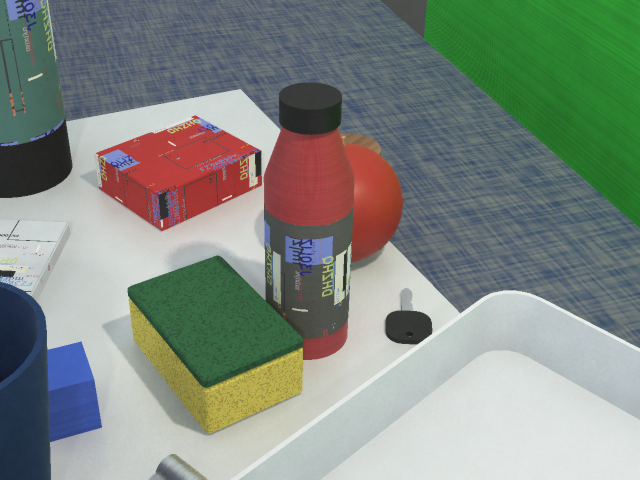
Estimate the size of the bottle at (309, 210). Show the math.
Real span ~ 15.0 cm
Opposite edges: (309, 82), (309, 359)
Span in the image = 359 - 82 = 277 px
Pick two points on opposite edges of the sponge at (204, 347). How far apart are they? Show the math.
Real span ~ 6.5 cm
Opposite edges: (164, 379), (264, 301)
Span in the image = sqrt((264 - 164)**2 + (379 - 301)**2) = 127 px
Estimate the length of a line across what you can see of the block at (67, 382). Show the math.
Real span ~ 4.3 cm
Opposite edges: (62, 346), (76, 434)
Span in the image = sqrt((76 - 62)**2 + (434 - 346)**2) = 89 px
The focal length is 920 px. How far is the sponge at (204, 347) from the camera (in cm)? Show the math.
Depth = focal length * real span / span in the image = 920 * 6.5 / 127 = 47.1 cm
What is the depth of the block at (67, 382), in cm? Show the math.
Depth = focal length * real span / span in the image = 920 * 4.3 / 89 = 44.4 cm
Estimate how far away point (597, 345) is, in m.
0.461
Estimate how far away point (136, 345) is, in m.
0.505
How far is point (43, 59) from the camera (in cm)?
59.8
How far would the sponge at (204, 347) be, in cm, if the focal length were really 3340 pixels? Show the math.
Depth = focal length * real span / span in the image = 3340 * 6.5 / 127 = 170.9 cm
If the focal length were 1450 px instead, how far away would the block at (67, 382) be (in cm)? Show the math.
Depth = focal length * real span / span in the image = 1450 * 4.3 / 89 = 70.1 cm
